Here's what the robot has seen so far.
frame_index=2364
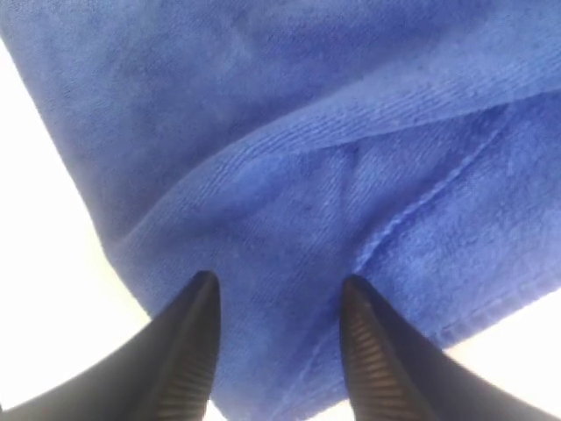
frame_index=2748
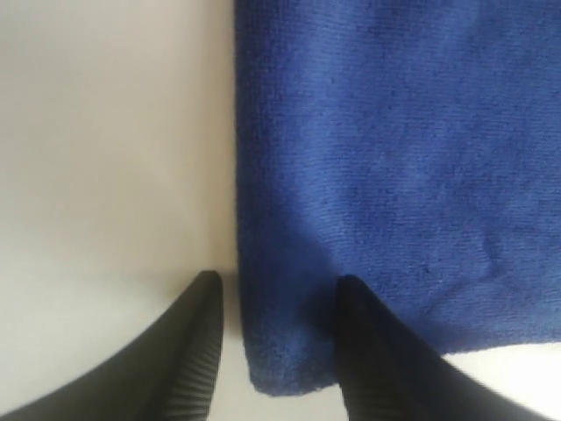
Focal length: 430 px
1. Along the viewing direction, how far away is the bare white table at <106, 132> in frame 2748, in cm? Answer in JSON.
{"estimate_cm": 11.7}
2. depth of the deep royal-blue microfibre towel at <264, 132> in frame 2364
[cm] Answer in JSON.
{"estimate_cm": 11.8}
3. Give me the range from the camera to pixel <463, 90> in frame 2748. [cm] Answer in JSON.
{"estimate_cm": 13.3}
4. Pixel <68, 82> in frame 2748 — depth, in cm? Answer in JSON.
{"estimate_cm": 11.2}
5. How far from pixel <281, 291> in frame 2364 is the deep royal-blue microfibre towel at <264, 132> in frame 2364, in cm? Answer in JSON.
{"estimate_cm": 4.9}
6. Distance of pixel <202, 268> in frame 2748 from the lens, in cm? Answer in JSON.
{"estimate_cm": 13.2}
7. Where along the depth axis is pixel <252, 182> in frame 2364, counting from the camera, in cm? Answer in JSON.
{"estimate_cm": 12.7}
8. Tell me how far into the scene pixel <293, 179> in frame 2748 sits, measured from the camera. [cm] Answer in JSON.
{"estimate_cm": 12.2}
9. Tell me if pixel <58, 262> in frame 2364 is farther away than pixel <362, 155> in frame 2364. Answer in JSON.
{"estimate": true}
